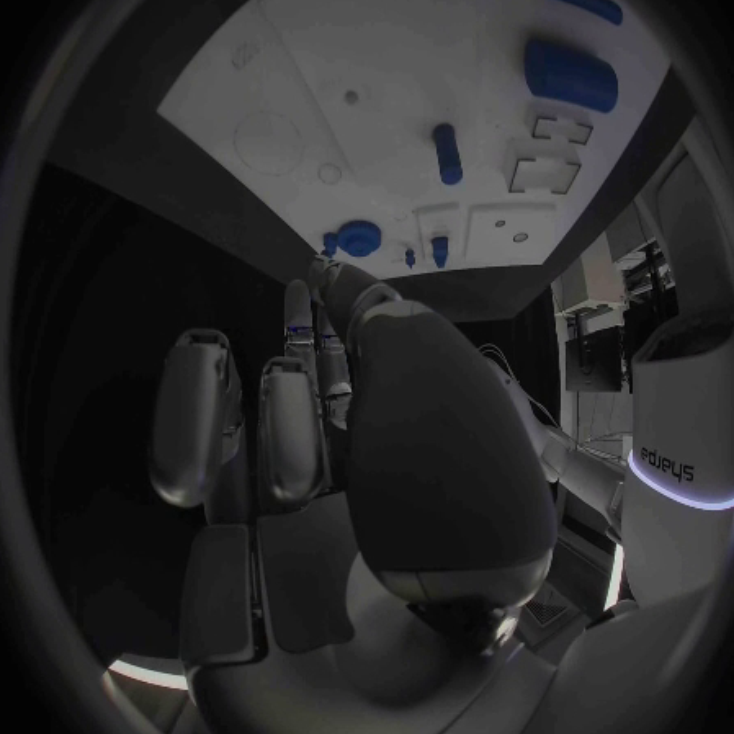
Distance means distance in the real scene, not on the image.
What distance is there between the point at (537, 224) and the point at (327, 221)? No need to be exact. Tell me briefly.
About 28 cm.
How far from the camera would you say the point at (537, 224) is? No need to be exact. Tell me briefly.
Maybe 21 cm.
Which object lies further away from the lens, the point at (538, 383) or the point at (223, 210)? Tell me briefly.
That would be the point at (538, 383).
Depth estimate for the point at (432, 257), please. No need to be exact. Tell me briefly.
33 cm or so.
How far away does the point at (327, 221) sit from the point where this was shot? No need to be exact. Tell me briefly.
Roughly 25 cm.
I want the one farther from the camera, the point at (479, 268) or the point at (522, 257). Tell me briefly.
It would be the point at (479, 268).
